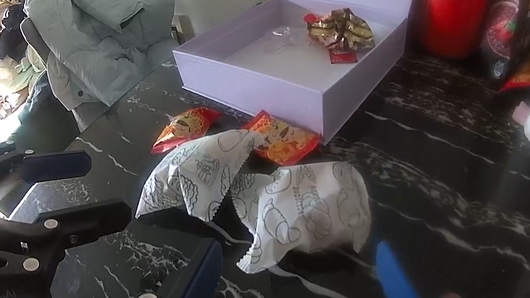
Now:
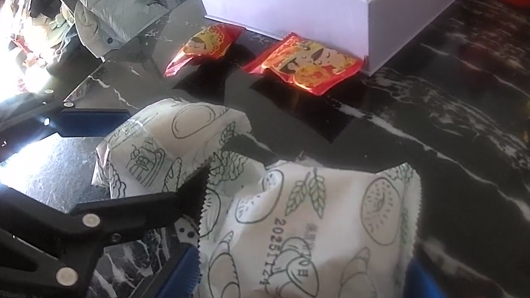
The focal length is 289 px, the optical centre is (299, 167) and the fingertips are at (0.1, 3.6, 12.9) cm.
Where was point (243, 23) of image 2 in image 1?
[217, 97]
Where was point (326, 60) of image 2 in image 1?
[291, 137]
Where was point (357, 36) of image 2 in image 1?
[314, 118]
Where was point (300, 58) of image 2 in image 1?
[271, 136]
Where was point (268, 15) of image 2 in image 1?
[240, 95]
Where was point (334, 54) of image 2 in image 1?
[297, 131]
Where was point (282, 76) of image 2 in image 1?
[258, 152]
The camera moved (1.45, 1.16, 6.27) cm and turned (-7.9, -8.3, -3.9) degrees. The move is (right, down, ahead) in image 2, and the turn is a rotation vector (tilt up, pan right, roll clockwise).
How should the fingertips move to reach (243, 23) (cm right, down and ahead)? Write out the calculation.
Match in image 1: (217, 97)
Lens distortion: too large to triangulate
Depth ≈ 25.6 cm
Right of the camera ≈ -5.5 cm
Down from the camera ≈ -14.2 cm
From the fingertips = (right, down, depth) - fingertips = (-5.5, -14.2, 25.6) - (0.1, 3.6, 12.9) = (-5.6, -17.8, 12.7) cm
Between the fingers? no
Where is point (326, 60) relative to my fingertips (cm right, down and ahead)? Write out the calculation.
Match in image 1: (291, 137)
Lens distortion: too large to triangulate
Depth ≈ 18.8 cm
Right of the camera ≈ 1.9 cm
Down from the camera ≈ -7.3 cm
From the fingertips = (right, down, depth) - fingertips = (1.9, -7.3, 18.8) - (0.1, 3.6, 12.9) = (1.8, -10.9, 5.9) cm
Between the fingers? no
